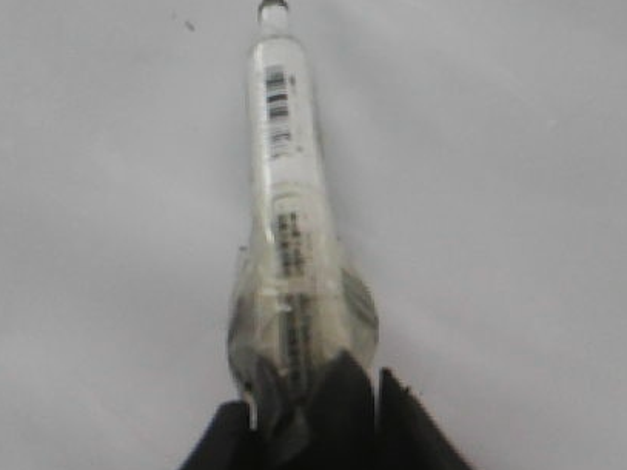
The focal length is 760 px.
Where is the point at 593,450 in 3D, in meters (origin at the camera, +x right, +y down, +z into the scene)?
(0.082, 0.063, 0.222)

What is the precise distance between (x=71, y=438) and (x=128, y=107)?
0.14 metres

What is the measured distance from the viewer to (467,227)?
23.4 cm

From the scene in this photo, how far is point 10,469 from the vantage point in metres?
0.33

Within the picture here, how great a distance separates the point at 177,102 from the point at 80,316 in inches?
3.62

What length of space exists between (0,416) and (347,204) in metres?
0.19

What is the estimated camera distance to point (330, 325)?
179 mm

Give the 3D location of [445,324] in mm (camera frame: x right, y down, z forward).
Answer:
(41, 28, 234)

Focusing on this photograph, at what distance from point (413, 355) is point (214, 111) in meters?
0.10

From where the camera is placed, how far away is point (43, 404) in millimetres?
312

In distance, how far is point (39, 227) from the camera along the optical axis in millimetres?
285

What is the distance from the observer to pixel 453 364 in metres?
0.23

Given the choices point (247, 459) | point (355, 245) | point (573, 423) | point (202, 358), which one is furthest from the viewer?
point (202, 358)

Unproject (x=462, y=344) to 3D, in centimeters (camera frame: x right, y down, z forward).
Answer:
(4.6, 3.4, 23.2)

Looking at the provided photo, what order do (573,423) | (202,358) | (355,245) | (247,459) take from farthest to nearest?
1. (202,358)
2. (355,245)
3. (573,423)
4. (247,459)

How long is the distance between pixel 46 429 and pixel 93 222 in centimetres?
10.0

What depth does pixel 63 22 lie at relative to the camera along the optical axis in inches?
10.60

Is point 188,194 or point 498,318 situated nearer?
point 498,318

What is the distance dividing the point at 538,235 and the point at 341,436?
148 millimetres

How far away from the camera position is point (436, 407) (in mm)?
234

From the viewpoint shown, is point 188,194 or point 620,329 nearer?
point 620,329

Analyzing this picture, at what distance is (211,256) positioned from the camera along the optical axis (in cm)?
25.9
